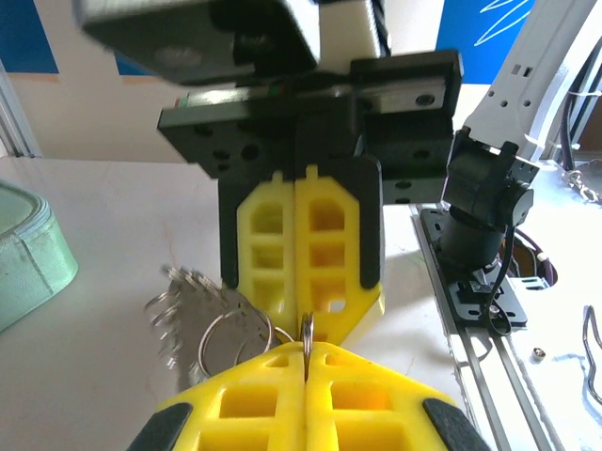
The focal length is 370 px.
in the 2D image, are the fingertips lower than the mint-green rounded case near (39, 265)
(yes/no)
Yes.

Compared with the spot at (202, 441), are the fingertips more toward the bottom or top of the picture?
Top.

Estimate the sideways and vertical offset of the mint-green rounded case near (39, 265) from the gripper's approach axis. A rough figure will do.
Left: 26 cm and down: 12 cm.

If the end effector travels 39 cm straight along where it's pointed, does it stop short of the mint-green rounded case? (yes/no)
No.

